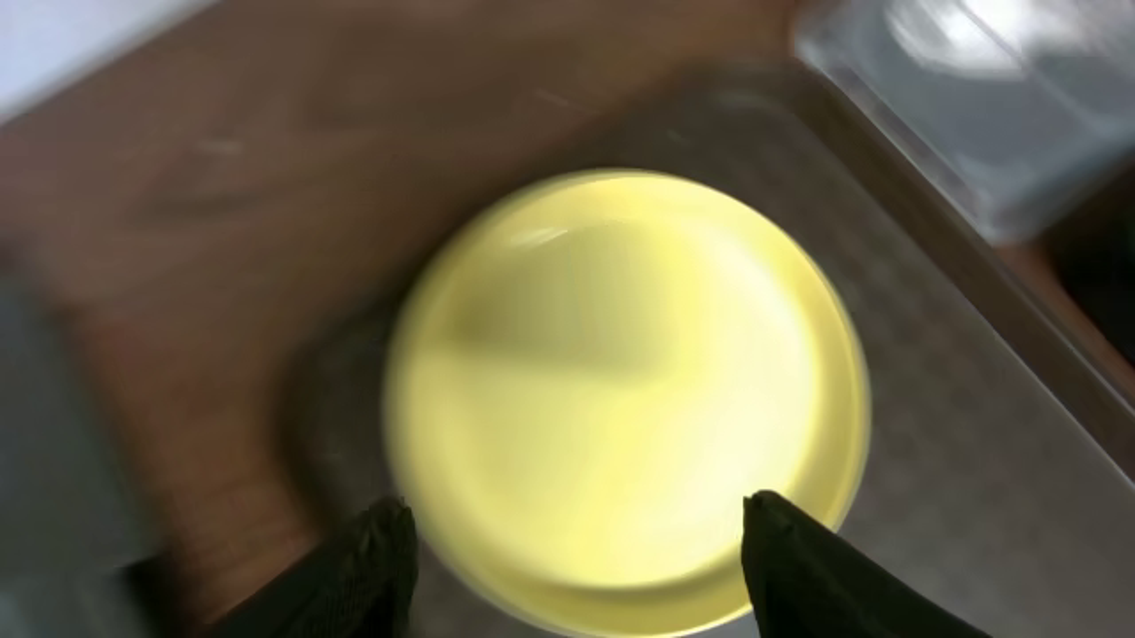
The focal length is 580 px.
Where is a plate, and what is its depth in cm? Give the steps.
Position in the image: (628, 374)
Edges: (449, 566), (793, 241)
Apparent size = sqrt((793 - 449)^2 + (566 - 241)^2) = 473 px
Actual size ≈ 19.5 cm
Distance = focal length * actual size / apparent size = 580 * 19.5 / 473 = 23.9 cm
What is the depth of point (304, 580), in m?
0.064
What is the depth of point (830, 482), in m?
0.228
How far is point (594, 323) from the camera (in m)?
0.256
